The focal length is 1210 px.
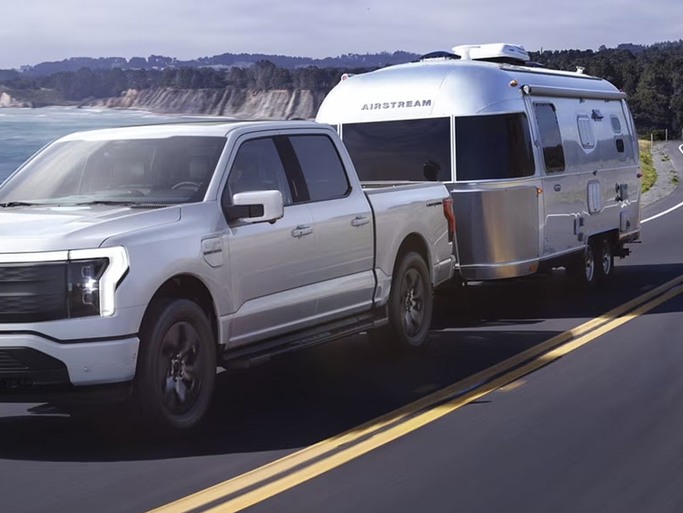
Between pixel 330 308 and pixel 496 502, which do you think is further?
pixel 330 308

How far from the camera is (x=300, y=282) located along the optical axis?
8.82m

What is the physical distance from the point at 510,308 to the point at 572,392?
5112mm

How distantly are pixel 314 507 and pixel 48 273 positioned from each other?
6.78 feet

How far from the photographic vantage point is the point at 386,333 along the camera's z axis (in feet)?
36.3

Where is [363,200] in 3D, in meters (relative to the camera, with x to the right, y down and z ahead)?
(0.18, -0.46, 9.92)

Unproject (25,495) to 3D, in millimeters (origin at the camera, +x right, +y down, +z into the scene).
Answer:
(-1614, 1220, 6142)

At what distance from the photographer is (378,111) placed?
14.0m

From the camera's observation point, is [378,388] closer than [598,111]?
Yes

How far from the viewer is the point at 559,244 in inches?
566

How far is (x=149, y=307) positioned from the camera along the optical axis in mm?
7127

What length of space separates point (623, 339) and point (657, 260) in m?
8.32

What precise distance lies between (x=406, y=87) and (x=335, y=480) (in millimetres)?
8009

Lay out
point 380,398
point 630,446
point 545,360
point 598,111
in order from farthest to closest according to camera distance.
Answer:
point 598,111, point 545,360, point 380,398, point 630,446

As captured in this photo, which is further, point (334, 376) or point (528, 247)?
point (528, 247)

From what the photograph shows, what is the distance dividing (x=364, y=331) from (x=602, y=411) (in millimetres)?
2645

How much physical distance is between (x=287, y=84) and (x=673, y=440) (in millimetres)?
12455

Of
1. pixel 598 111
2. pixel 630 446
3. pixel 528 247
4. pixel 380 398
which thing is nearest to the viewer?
pixel 630 446

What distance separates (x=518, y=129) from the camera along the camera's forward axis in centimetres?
1344

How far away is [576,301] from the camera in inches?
583

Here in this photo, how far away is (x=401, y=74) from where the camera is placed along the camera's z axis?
14.0m

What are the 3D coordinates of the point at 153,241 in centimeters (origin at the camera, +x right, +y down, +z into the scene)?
(-112, -9, 717)

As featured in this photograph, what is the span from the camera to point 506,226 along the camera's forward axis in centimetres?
1310
